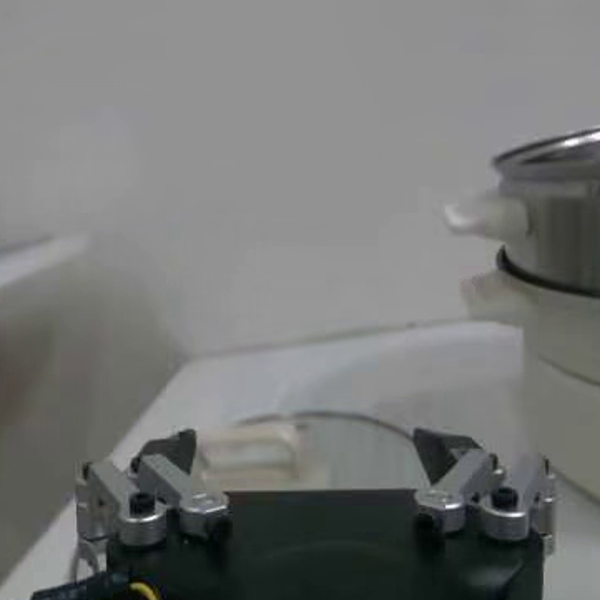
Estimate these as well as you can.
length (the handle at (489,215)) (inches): 2.3
